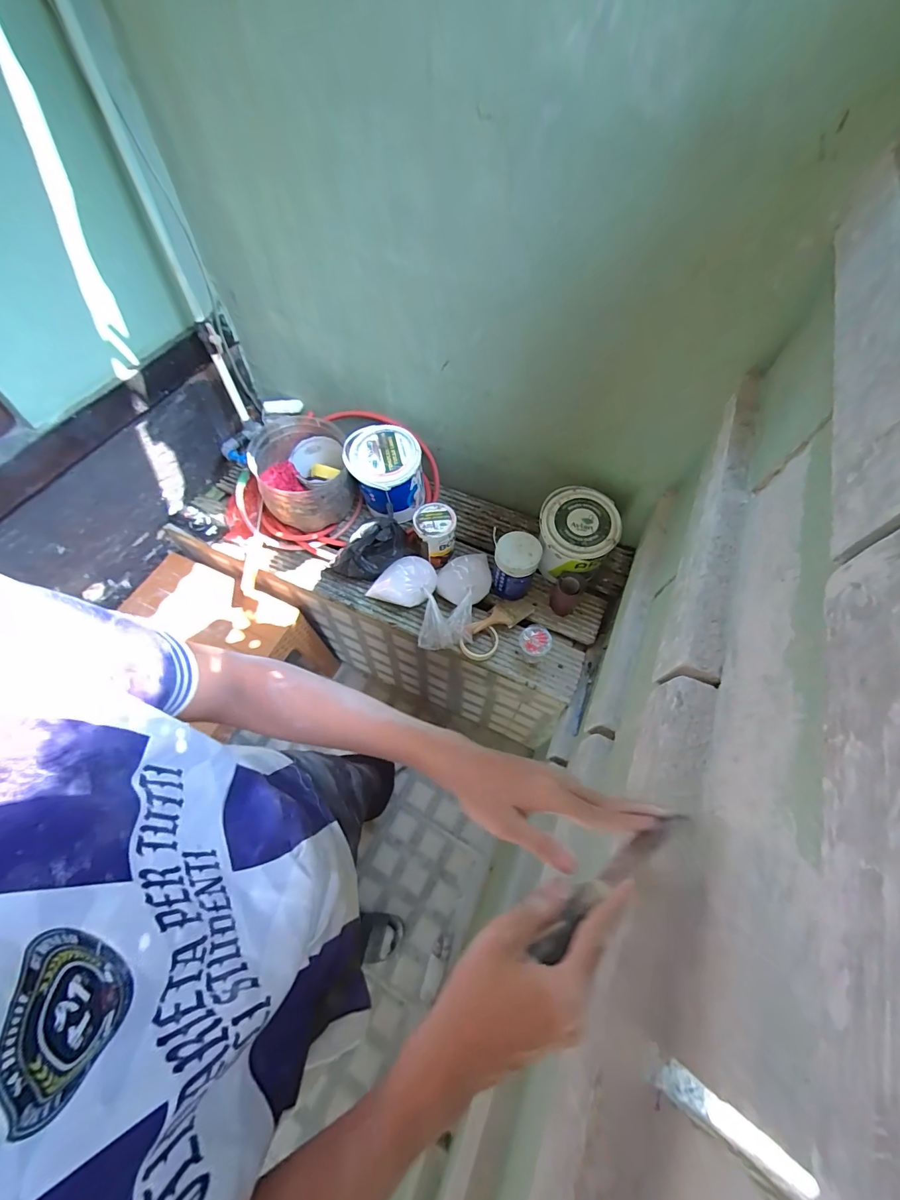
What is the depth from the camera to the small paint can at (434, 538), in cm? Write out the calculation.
Opposite edges: (437, 501), (437, 568)
Actual size parallel to the image plane ≈ 17.5 cm
Apparent size = 568 - 501 = 67 px
Focal length ≈ 430 px
Distance = focal length * actual size / apparent size = 430 * 17.5 / 67 = 112.3 cm
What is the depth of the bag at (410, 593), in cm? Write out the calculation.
Opposite edges: (373, 582), (444, 647)
Actual size parallel to the image plane ≈ 24.2 cm
Apparent size = sqrt((444 - 373)^2 + (647 - 582)^2) = 96 px
Distance = focal length * actual size / apparent size = 430 * 24.2 / 96 = 108.4 cm
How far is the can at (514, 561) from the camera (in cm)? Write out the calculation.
Opposite edges: (517, 530), (517, 599)
Actual size parallel to the image plane ≈ 17.6 cm
Apparent size = 599 - 530 = 69 px
Distance = focal length * actual size / apparent size = 430 * 17.6 / 69 = 109.7 cm
